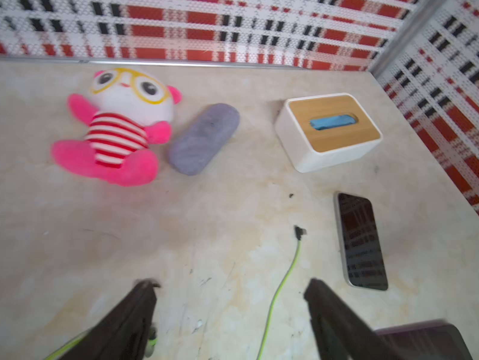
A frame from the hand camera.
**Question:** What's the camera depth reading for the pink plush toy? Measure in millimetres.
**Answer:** ~282 millimeters.

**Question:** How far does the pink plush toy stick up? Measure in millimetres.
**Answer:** ~88 millimeters.

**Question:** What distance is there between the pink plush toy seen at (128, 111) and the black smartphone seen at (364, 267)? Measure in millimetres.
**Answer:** ~419 millimeters.

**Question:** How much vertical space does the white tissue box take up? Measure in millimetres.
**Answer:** ~63 millimeters.

